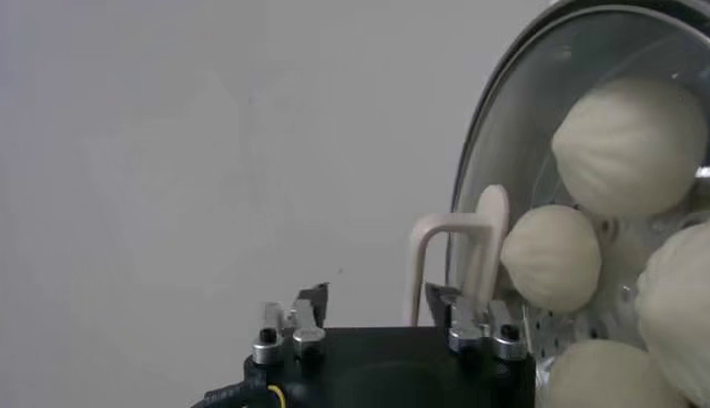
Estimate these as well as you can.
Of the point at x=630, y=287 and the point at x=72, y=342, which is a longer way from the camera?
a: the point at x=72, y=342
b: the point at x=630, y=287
a
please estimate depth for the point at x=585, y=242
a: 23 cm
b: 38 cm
a
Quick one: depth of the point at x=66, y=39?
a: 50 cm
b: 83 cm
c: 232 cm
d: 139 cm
a
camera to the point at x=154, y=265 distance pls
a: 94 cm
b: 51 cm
b
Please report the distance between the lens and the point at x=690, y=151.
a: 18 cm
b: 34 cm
a
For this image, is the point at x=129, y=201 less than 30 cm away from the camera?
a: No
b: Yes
a
